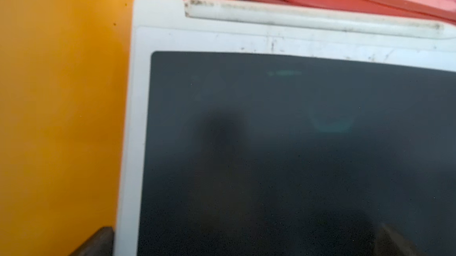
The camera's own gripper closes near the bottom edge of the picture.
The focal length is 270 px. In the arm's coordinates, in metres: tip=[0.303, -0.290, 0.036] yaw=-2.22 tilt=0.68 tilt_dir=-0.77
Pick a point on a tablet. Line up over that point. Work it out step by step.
Tablet: at (312, 124)
Spot straight below the gripper: (247, 239)
Error right in the image ≈ 0.025 m
Error up in the image ≈ 0.039 m
Image right, in the arm's axes = (cos(yaw), sin(yaw)) = (cos(-2.22), sin(-2.22)) = (-0.605, -0.797)
Image up, in the arm's axes = (-sin(yaw), cos(yaw)) = (0.797, -0.605)
Move = error right * image right + error up * image up = 0.025 * (-0.605, -0.797) + 0.039 * (0.797, -0.605) = (0.016, -0.044) m
New position = tip + move = (0.303, -0.290) + (0.016, -0.044) = (0.319, -0.334) m
Length of the move = sqrt(0.016^2 + (-0.044)^2) = 0.047 m
Lined up before moving (within 0.02 m)? 0.047 >= 0.02, so no
